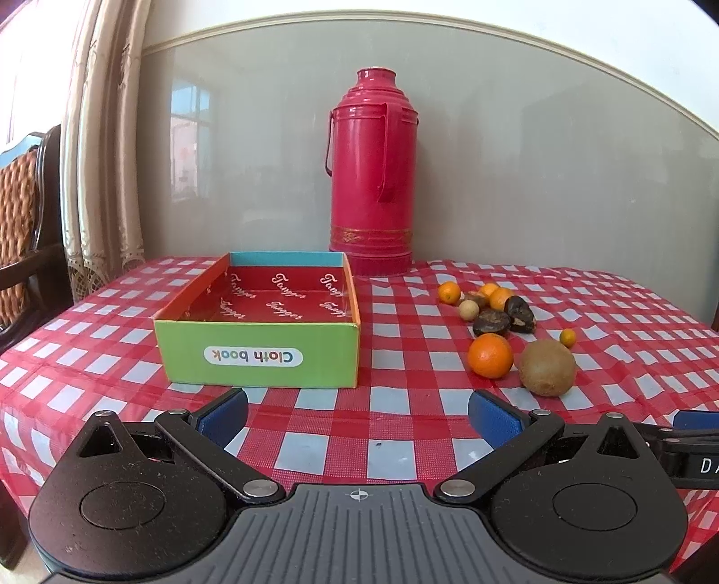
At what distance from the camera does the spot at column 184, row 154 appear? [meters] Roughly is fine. 0.60 meters
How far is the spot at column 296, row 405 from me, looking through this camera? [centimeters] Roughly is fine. 24 centimeters
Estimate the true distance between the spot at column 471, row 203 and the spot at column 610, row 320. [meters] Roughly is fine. 0.36 meters
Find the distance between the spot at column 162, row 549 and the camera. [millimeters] 38 millimeters
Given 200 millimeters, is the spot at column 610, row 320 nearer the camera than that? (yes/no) no
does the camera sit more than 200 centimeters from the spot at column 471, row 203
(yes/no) no
